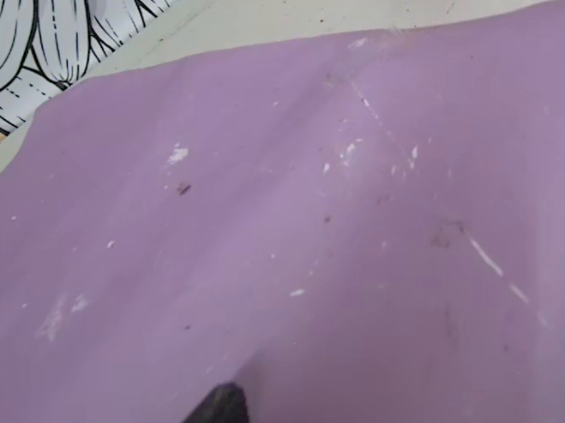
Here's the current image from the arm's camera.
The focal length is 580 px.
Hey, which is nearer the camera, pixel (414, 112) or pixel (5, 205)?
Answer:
Pixel (414, 112)
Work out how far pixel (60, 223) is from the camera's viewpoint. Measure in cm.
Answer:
17.6cm
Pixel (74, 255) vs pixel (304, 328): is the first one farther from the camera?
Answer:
Yes
